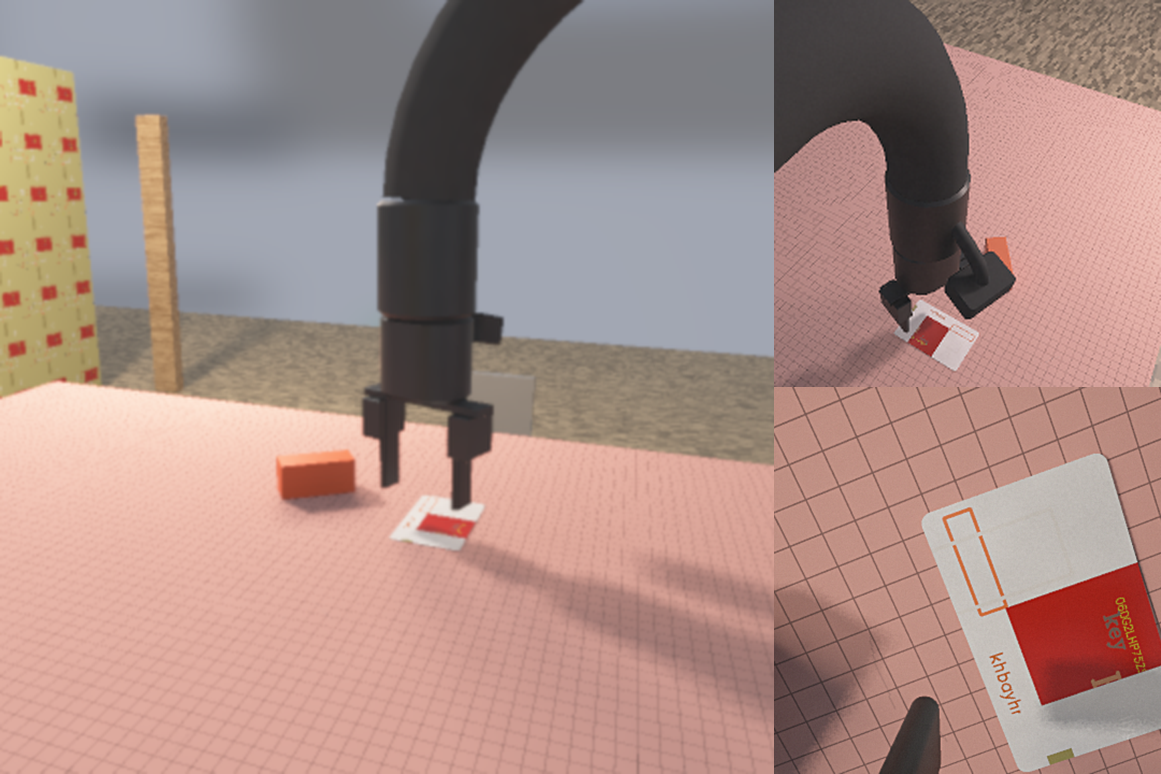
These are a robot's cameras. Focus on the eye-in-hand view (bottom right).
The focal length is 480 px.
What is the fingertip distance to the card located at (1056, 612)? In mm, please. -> 36 mm
